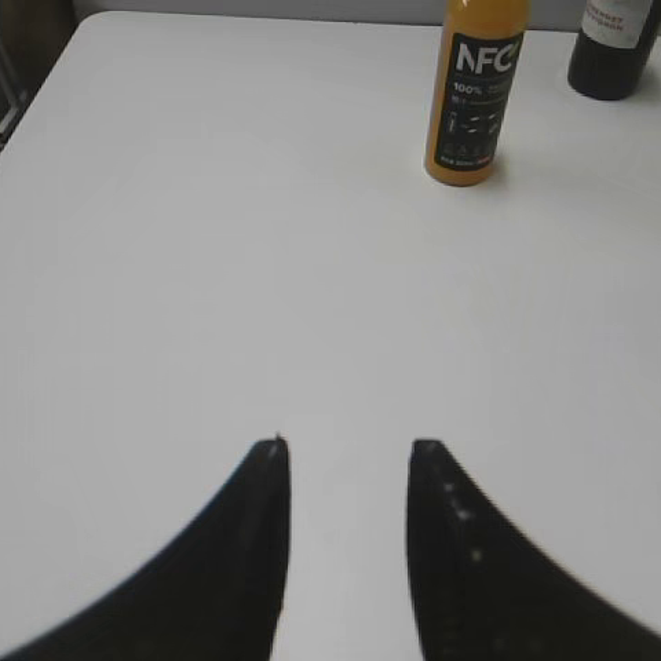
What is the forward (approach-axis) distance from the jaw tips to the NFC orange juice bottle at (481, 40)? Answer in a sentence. To be level with the NFC orange juice bottle at (481, 40), the gripper must still advance 35.6 cm.
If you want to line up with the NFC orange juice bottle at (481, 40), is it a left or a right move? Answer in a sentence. To bring the tool in line with the NFC orange juice bottle at (481, 40), nudge it right.
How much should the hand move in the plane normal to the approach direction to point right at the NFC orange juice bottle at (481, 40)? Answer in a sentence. The in-plane displacement from the gripper axis to the NFC orange juice bottle at (481, 40) amounts to 8.6 cm to the right and 8.2 cm up.
